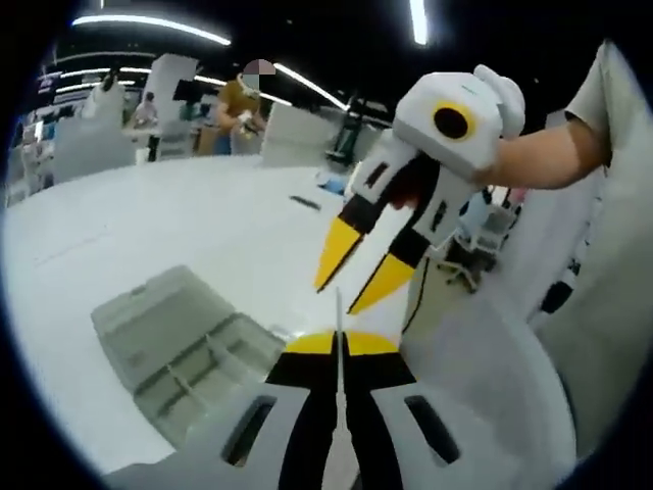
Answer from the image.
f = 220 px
(1) Give an estimate of the distance between the spot at [233, 207] and the spot at [396, 365]. Give it in mm.
Solution: Just about 588 mm.
(2) nearer the camera? the spot at [233, 207] or the spot at [461, 126]
Solution: The spot at [461, 126], it seems.
(3) I need to know if the spot at [497, 255] is closer than 6000 mm to the camera.
Solution: Yes
(4) how far away is the spot at [164, 259] from the camera in this shot
Give it in mm.
Solution: Maybe 288 mm.
(5) which one is more distant the spot at [396, 365] or the spot at [432, 149]
Solution: The farther one is the spot at [432, 149].
(6) What's the camera depth reading for the spot at [246, 237]? Give it in mm.
Solution: 443 mm.
(7) Between the spot at [432, 149] and the spot at [461, 126], how far is it? Give it in mm.
Solution: Straight line: 38 mm.
(8) The spot at [164, 259] and the spot at [497, 255]: distance? Give it in mm.
Solution: My estimate is 3290 mm.
